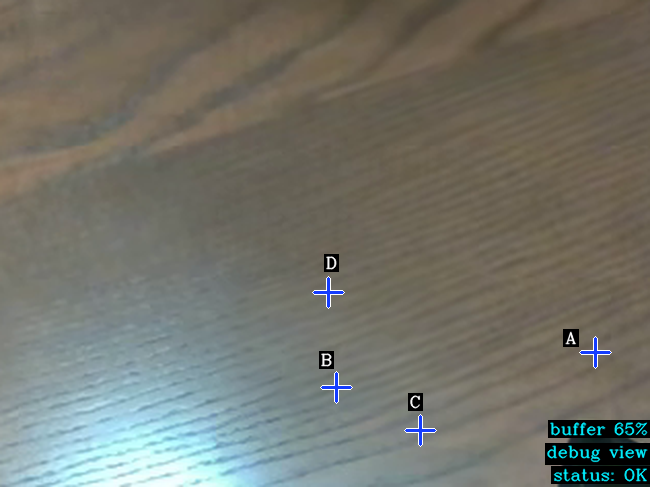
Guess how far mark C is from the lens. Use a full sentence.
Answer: Relative to the camera, mark C sits at a depth of 0.29 m.
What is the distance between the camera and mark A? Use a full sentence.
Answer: In this image, the depth of mark A is roughly 0.29 m.
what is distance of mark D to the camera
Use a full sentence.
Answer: Mark D appears at a camera distance of 0.28 m.
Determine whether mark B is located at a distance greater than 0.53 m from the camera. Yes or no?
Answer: no
